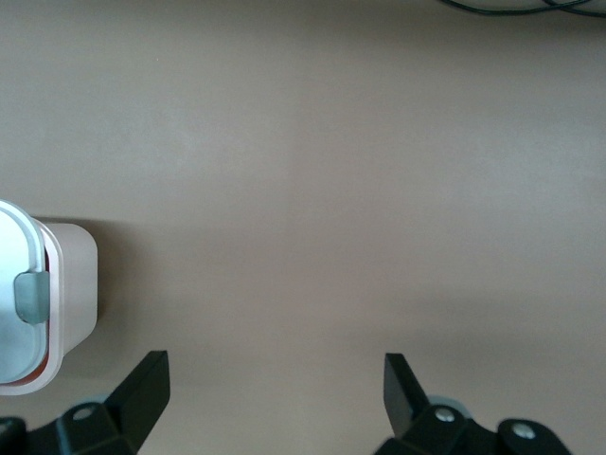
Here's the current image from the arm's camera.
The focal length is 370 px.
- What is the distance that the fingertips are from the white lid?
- 41.3 centimeters.
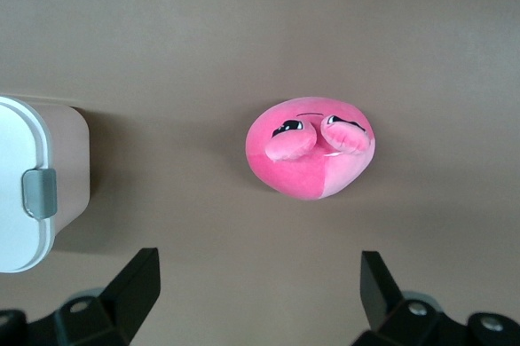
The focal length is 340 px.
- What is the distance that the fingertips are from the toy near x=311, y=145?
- 22.9 centimeters.
